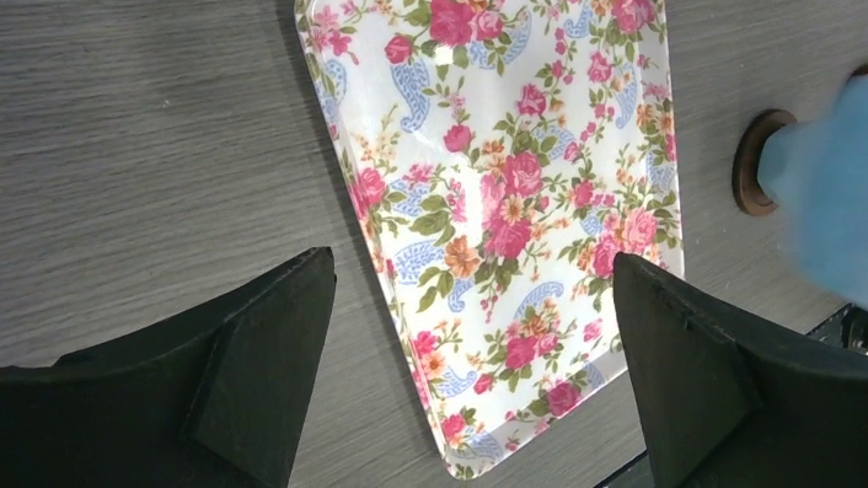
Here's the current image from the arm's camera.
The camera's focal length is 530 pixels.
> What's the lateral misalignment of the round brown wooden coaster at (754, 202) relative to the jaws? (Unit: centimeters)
right 22.9 cm
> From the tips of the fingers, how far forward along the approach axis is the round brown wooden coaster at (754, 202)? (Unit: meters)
around 0.195 m
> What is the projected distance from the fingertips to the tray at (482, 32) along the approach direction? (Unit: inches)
around 6.1 in
